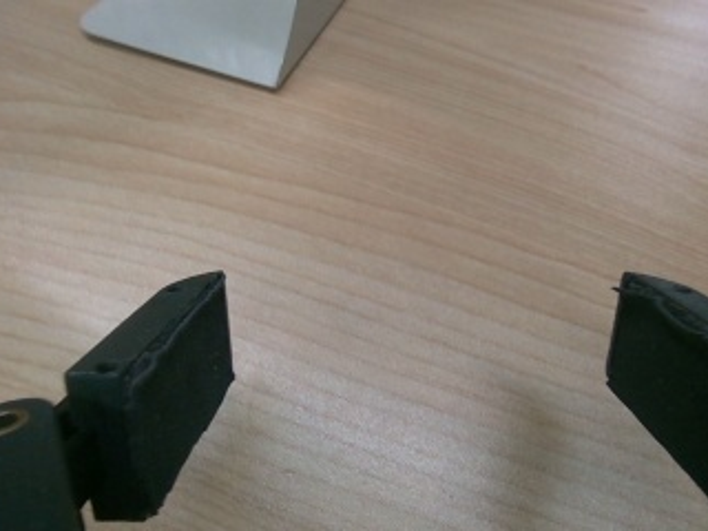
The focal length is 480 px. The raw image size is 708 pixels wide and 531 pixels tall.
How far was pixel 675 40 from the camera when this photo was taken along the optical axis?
0.639ft

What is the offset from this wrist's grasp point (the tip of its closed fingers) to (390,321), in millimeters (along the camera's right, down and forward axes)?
(-5, 9, 17)

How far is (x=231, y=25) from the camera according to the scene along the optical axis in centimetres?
18.3

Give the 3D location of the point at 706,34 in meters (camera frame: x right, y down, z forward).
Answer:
(0.152, -0.100, 0.198)

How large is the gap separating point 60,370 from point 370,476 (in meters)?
0.079

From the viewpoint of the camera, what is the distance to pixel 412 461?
11.1cm

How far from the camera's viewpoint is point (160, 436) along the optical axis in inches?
2.69

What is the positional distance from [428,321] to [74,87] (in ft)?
0.469

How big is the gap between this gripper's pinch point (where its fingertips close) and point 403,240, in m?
0.033

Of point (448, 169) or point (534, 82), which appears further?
point (534, 82)

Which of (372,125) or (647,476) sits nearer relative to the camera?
(647,476)

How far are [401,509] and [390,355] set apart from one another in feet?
0.118

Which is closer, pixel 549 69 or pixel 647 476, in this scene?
pixel 647 476

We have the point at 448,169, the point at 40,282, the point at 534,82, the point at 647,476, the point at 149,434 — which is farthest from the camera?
the point at 534,82

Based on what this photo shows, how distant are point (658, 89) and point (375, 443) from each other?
0.558ft

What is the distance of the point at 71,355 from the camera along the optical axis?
12.1cm

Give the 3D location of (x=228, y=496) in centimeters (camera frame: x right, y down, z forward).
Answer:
(-2.7, 5.1, 10.6)

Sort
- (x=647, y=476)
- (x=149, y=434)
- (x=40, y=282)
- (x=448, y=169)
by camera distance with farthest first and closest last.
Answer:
1. (x=448, y=169)
2. (x=40, y=282)
3. (x=647, y=476)
4. (x=149, y=434)

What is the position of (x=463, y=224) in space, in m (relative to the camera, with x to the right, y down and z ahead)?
(0.033, -0.012, 0.144)

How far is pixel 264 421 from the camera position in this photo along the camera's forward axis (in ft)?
0.376

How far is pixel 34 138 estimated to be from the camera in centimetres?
15.5

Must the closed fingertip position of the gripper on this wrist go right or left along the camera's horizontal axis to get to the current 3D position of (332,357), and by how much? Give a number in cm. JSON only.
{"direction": "left", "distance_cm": 2.0}

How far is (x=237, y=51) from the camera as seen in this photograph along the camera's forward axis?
17.5cm

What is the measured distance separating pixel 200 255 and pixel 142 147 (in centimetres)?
4.6

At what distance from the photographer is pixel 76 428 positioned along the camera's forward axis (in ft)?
0.205

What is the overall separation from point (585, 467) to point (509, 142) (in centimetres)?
10.3

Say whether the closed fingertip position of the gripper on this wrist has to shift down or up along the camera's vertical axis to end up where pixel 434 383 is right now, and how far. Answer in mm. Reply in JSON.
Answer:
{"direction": "down", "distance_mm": 23}
